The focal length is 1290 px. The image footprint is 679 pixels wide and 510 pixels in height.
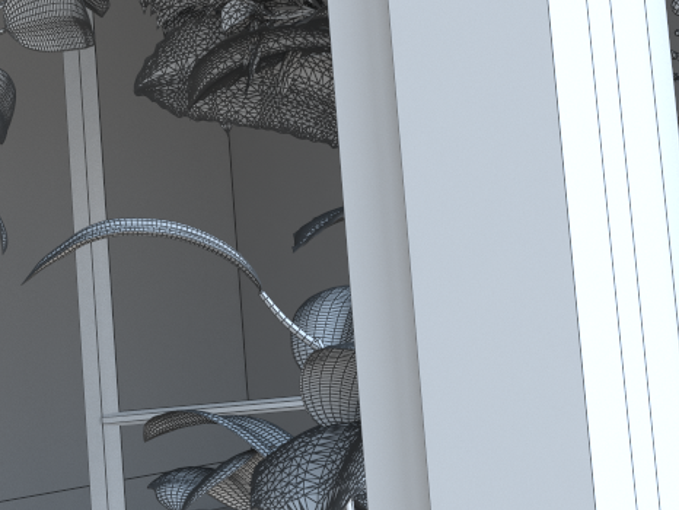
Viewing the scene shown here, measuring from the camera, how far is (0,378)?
8.12 meters

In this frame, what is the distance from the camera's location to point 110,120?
8823mm

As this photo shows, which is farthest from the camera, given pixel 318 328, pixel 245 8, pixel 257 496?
pixel 245 8

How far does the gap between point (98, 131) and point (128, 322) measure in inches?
269

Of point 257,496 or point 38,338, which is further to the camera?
point 38,338

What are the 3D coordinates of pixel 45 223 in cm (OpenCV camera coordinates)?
(-190, -21, 842)

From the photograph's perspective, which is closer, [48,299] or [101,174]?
[101,174]

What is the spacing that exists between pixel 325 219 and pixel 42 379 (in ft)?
24.3

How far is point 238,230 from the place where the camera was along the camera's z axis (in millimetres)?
9477

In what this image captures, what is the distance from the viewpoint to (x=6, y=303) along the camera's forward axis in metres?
8.18

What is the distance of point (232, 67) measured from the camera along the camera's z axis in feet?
4.98

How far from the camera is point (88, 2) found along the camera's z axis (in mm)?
1430

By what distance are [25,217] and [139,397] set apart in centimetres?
145

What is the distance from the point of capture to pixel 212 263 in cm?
932

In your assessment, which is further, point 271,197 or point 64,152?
point 271,197

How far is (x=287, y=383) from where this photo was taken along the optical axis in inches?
359

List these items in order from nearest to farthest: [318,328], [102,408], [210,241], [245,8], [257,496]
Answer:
[257,496], [210,241], [318,328], [245,8], [102,408]

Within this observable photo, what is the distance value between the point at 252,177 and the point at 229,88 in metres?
7.75

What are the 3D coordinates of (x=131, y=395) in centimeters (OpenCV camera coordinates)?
(-139, 94, 876)

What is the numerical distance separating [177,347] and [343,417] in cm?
824

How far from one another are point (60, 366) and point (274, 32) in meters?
7.23

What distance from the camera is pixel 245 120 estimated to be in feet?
5.41

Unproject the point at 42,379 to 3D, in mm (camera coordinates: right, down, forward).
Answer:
(-1888, 791, 8314)
